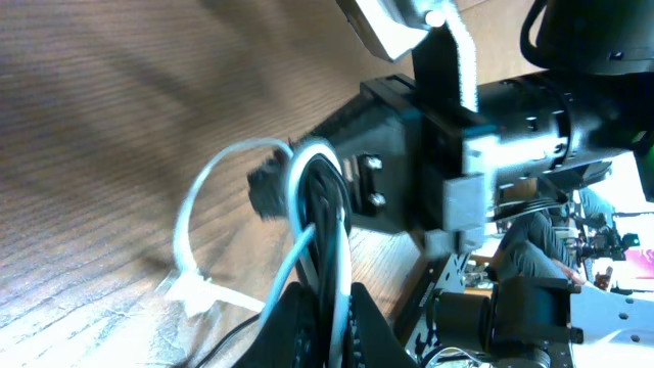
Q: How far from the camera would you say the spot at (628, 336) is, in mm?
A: around 265 mm
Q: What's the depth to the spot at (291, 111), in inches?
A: around 12 in
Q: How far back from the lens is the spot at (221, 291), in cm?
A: around 23 cm
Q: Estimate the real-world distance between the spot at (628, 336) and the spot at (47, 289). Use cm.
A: around 40 cm
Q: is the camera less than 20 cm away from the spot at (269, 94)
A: no
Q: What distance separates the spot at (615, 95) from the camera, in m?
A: around 0.16 m
